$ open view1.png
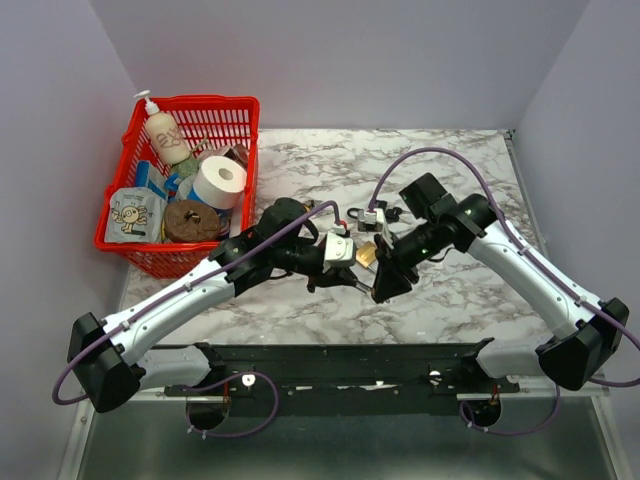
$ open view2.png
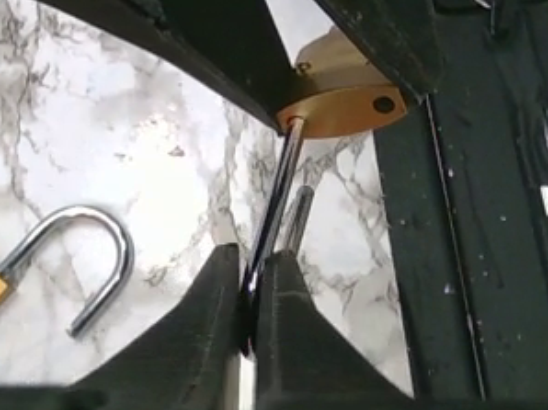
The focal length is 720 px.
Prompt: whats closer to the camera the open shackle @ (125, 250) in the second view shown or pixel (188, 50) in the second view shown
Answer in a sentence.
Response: Of pixel (188, 50) in the second view shown and the open shackle @ (125, 250) in the second view shown, the one nearer the lens is pixel (188, 50) in the second view shown.

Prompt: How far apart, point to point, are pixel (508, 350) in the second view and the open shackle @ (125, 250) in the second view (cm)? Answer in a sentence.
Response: The distance from pixel (508, 350) in the second view to the open shackle @ (125, 250) in the second view is 20.2 cm.

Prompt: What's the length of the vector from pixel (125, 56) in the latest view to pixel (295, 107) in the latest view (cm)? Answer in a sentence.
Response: The distance separating pixel (125, 56) in the latest view and pixel (295, 107) in the latest view is roughly 27.8 cm.

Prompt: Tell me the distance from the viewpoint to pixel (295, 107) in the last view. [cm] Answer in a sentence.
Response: Pixel (295, 107) in the last view lies at roughly 15.9 cm from the camera.

